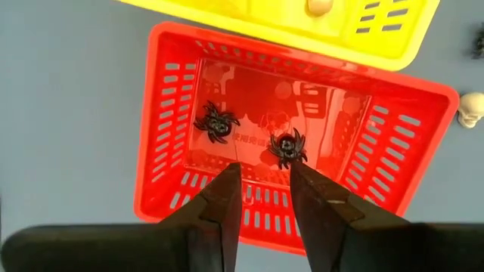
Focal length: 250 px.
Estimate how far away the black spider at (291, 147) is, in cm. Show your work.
True size ≈ 2.3 cm
Opposite edges: (274, 153), (303, 144)
Size in the image = √((303 − 274)² + (153 − 144)²) = 30 px
Depth = focal length × true size ÷ size in the image = 250 × 2.3 ÷ 30 = 19.2 cm
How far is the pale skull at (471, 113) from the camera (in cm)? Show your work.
True size ≈ 2.5 cm
Opposite edges: (471, 93), (471, 128)
Size in the image = 128 − 93 = 35 px
Depth = focal length × true size ÷ size in the image = 250 × 2.5 ÷ 35 = 17.9 cm
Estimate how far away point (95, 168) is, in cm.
20.7
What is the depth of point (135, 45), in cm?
17.7
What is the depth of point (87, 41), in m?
0.179
